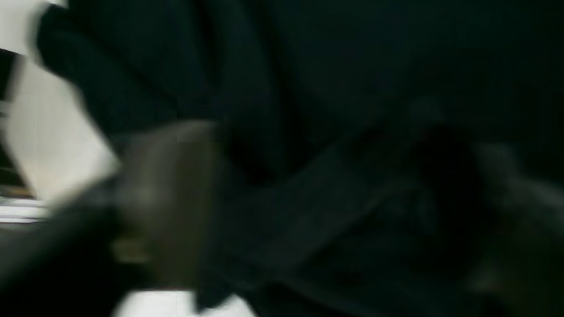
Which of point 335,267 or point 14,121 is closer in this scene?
point 335,267

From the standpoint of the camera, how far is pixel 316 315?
17.9 cm

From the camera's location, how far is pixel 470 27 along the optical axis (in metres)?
0.16

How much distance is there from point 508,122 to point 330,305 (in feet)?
0.34

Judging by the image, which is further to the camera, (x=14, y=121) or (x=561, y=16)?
(x=14, y=121)

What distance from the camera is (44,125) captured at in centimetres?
60.2

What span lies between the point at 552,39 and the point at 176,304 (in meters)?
0.30

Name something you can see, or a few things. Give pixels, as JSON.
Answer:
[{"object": "t-shirt", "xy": [434, 41]}]

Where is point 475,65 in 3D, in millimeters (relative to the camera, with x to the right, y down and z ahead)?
(78, -37, 154)

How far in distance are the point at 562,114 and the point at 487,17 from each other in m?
0.05

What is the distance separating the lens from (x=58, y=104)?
0.58m

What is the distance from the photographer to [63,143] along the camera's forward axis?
0.54m

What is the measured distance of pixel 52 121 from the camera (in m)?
0.58

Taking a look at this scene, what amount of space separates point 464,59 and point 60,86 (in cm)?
56.9

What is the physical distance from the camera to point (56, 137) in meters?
0.56

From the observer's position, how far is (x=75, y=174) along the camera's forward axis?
0.49 metres

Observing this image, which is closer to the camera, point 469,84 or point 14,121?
point 469,84

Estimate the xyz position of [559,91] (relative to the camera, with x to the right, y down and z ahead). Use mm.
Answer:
(98, -24, 133)
